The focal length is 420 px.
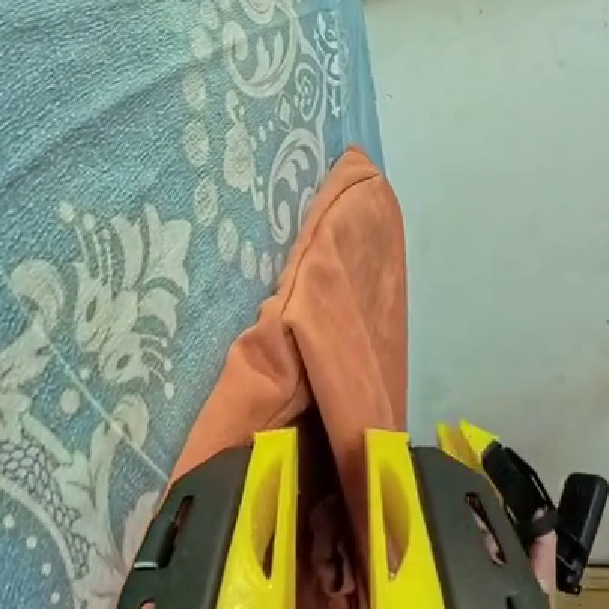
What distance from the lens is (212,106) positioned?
215 millimetres

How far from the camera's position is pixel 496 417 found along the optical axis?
105.9 cm

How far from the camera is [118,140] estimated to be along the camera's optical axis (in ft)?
0.50

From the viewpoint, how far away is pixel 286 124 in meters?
0.31

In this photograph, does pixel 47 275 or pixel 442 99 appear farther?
pixel 442 99

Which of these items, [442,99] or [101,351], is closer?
[101,351]

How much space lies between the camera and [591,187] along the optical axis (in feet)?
2.12

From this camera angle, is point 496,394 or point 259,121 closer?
point 259,121

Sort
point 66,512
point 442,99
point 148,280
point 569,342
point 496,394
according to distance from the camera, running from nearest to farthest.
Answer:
1. point 66,512
2. point 148,280
3. point 442,99
4. point 569,342
5. point 496,394

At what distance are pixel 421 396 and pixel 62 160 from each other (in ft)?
3.48

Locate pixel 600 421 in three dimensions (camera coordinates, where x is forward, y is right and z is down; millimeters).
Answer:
(961, 820, 266)

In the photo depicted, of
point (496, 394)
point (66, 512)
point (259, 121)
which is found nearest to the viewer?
point (66, 512)

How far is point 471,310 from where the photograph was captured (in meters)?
0.88

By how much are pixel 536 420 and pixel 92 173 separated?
118.4cm

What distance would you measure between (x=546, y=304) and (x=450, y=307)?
20.6 centimetres

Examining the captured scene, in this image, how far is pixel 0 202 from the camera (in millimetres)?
103

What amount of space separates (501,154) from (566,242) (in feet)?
0.70

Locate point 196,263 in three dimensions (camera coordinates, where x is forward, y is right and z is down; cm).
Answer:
(20.0, -5.0, -2.0)

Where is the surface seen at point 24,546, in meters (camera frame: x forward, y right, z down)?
(0.092, -0.083, 0.062)

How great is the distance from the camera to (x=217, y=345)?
21.5cm

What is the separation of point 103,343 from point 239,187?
13.5 cm

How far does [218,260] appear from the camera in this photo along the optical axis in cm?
22.0

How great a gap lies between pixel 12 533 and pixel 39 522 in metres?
0.01
